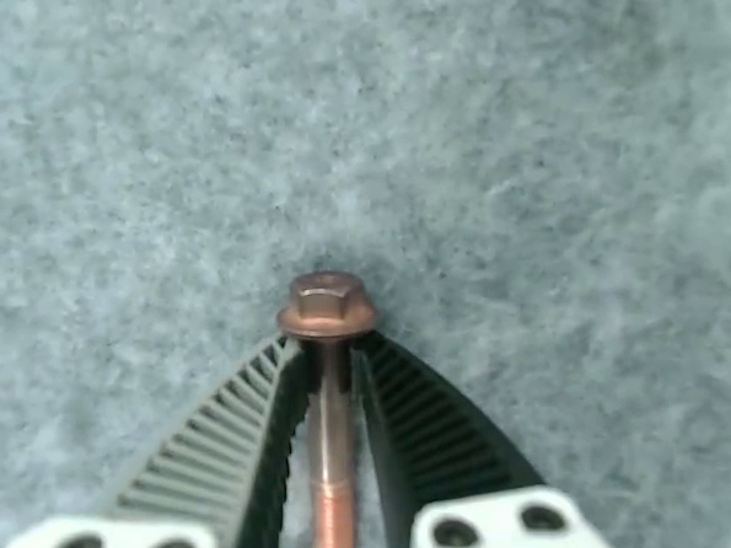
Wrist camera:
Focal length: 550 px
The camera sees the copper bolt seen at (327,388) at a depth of 11.6 cm.
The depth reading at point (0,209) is 11.6 cm.
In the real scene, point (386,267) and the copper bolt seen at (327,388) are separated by 2.9 cm, point to point.
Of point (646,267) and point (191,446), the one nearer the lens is point (191,446).
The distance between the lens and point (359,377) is 11.3 cm.
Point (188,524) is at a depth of 7.3 cm.
